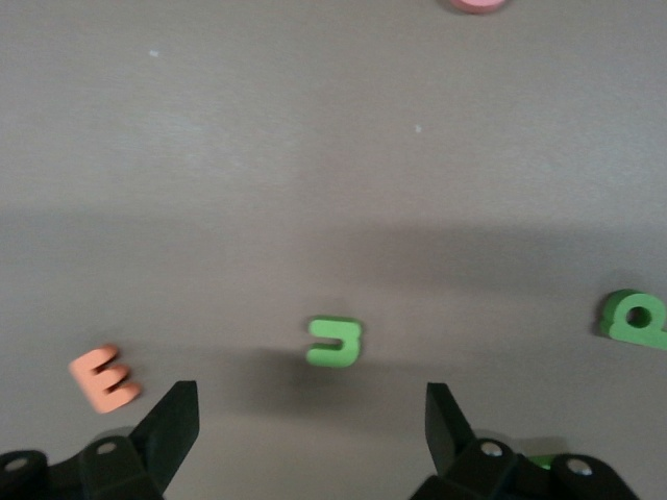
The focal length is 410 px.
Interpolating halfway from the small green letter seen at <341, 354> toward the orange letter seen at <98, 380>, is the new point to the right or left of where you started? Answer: left
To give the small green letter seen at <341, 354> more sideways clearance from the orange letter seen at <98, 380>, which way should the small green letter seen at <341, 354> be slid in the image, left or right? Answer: right
